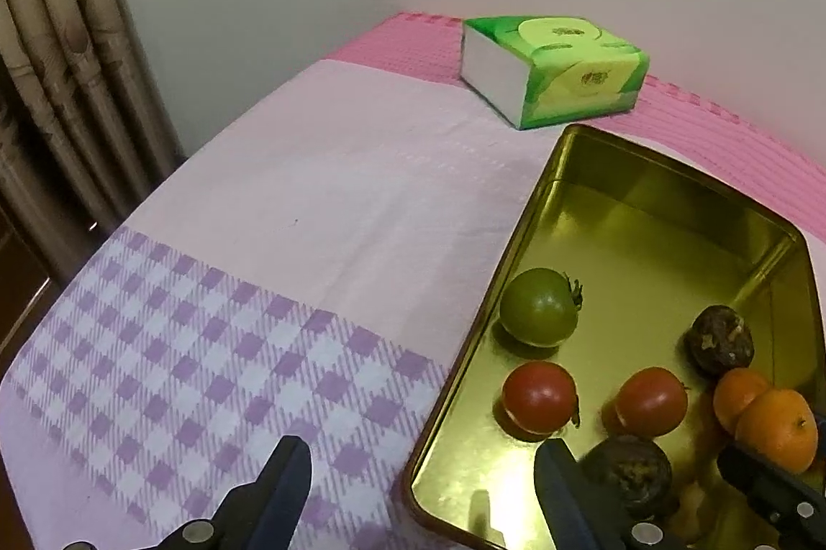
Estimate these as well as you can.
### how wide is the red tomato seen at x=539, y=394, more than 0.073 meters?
Nope

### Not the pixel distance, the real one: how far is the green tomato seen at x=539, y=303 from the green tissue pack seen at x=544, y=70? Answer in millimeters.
187

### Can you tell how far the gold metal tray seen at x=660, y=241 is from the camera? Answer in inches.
9.9

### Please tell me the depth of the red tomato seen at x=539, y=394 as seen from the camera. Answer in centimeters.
17.2

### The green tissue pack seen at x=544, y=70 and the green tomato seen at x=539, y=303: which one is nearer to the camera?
green tomato

